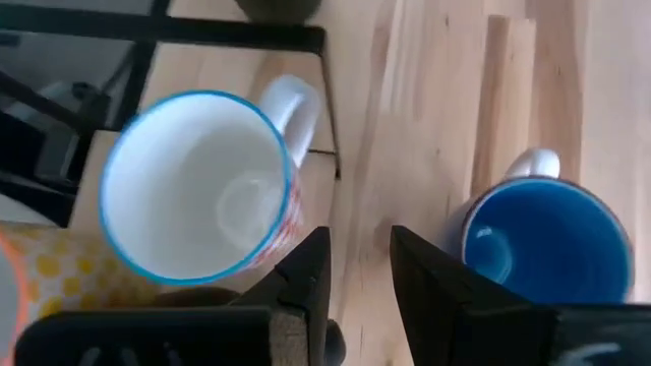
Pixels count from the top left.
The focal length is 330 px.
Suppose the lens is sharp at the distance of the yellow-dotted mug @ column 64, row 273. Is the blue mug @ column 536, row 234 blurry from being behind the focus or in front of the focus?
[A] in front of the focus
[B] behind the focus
[B]
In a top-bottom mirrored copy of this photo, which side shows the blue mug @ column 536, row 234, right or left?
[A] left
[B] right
[B]
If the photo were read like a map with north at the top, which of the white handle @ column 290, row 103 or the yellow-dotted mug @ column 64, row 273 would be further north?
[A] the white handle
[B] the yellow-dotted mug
[A]
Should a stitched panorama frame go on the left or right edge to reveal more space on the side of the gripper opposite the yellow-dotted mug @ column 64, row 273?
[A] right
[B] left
[A]
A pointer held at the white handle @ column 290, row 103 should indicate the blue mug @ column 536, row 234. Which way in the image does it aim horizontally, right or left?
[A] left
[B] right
[B]
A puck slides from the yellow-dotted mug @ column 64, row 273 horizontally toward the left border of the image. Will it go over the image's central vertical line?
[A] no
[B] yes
[A]
